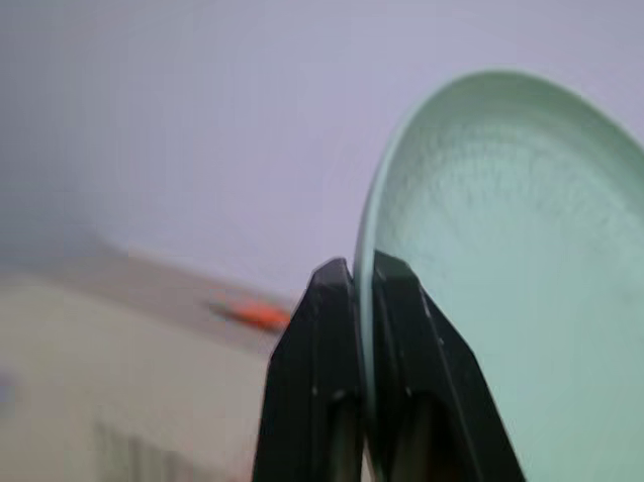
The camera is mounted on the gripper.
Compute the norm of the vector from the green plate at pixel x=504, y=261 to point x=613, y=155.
8.6 cm
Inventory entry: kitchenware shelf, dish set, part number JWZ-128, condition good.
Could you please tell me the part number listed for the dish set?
The part number listed for the dish set is JWZ-128.
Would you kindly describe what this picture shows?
A black gripper holds a pale green dish upright by its rim, with a blurry light surface, a small orange object and a plain pale wall in the background.
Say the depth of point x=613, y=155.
17.7 cm
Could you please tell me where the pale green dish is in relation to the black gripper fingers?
The pale green dish is held between the two black gripper fingers.
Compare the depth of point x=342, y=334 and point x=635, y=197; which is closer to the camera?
point x=342, y=334
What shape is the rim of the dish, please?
Rounded and curved
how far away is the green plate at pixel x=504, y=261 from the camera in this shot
14.2 cm
